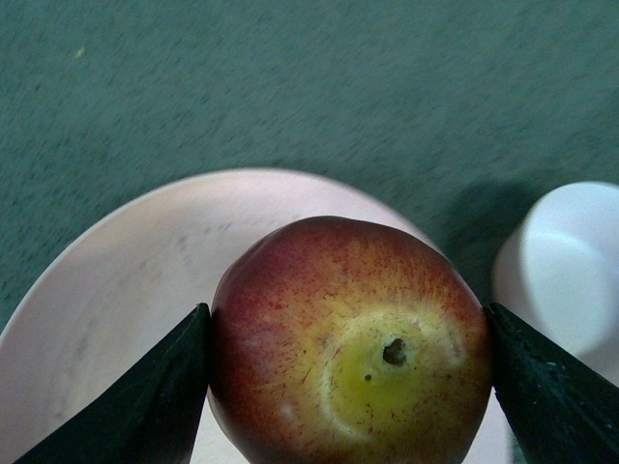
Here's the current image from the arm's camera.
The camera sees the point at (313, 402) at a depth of 8 centimetres.
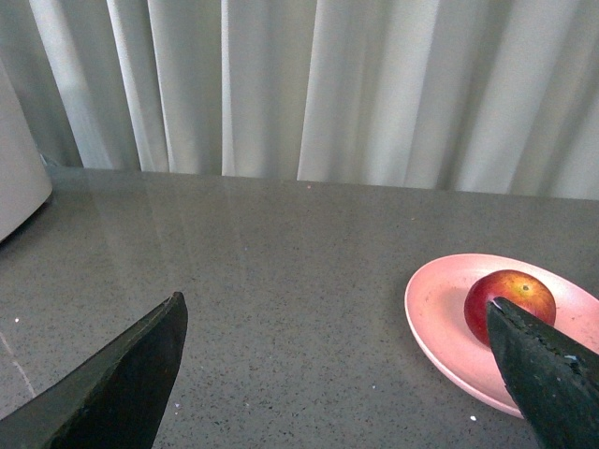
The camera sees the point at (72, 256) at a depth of 53 centimetres.
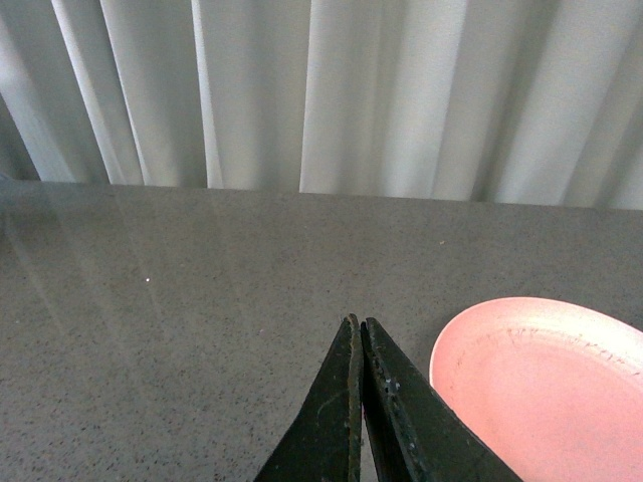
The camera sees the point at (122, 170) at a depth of 66 centimetres.
